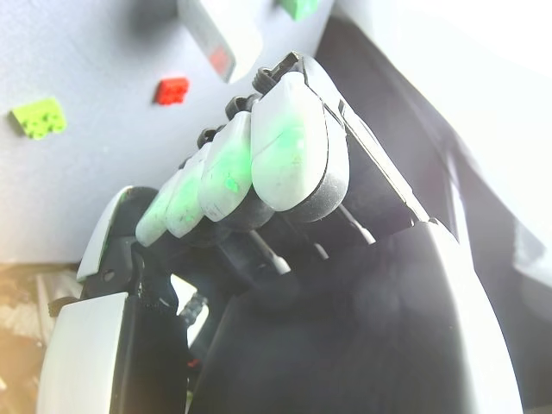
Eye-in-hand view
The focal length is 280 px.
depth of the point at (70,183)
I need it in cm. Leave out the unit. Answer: 33.6
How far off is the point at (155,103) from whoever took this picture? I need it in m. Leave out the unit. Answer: 0.324
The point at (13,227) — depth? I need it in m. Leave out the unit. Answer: 0.326
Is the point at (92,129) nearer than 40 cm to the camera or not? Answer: yep
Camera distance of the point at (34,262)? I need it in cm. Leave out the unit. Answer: 42.0
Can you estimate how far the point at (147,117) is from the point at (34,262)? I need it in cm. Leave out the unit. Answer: 30.2
